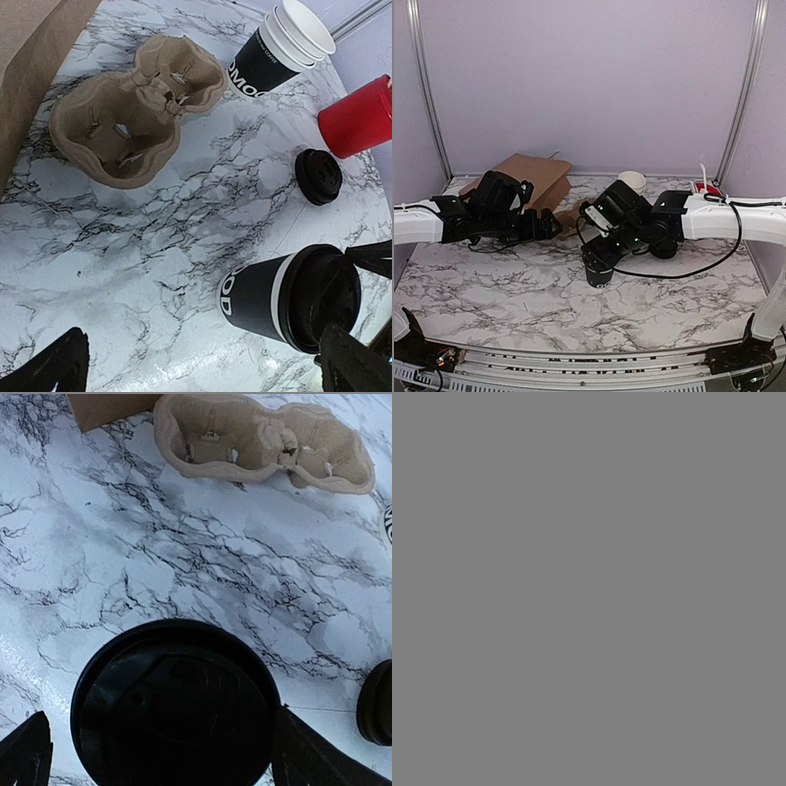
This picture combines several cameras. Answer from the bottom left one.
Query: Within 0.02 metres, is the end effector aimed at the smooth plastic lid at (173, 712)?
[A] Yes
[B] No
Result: A
